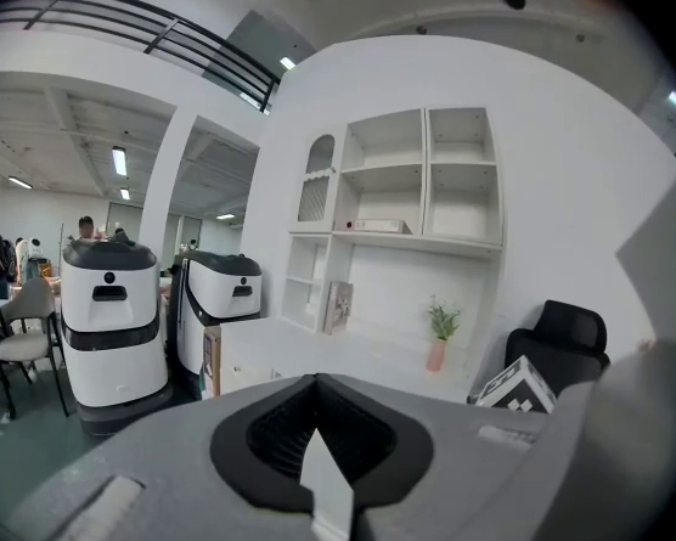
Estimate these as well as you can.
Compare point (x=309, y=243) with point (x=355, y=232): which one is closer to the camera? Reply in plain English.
Should be point (x=355, y=232).
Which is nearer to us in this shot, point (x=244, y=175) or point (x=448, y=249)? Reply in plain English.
Pretty sure it's point (x=448, y=249).
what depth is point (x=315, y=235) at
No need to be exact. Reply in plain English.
That's 943 mm.
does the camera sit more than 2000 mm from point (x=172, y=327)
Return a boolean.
false
